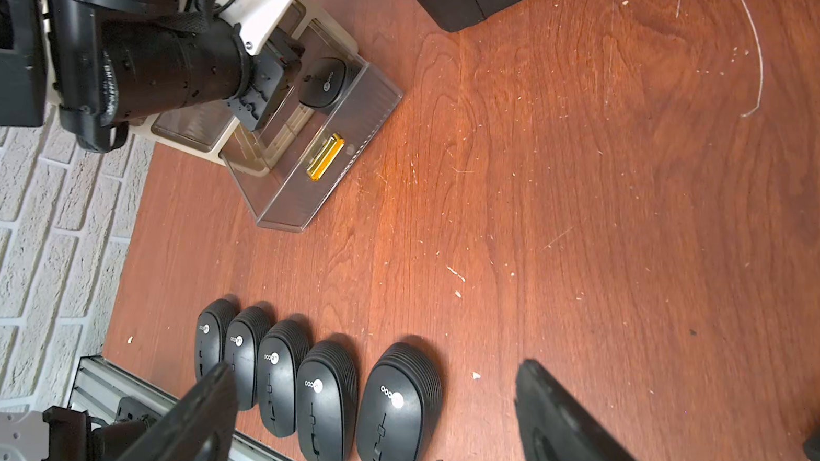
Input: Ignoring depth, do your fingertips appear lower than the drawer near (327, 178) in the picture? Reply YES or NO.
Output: YES.
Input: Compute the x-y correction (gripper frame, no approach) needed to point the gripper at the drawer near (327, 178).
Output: To center the drawer near (327, 178) on the tool axis, the gripper moves 0.059 m left and 0.075 m down.
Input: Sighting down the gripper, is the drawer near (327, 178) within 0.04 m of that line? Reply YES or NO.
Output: NO
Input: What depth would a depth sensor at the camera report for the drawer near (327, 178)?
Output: The picture puts the drawer near (327, 178) at a depth of 0.375 m.
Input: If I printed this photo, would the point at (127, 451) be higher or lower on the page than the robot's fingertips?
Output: In the photo, the point at (127, 451) appears lower than the robot's fingertips.
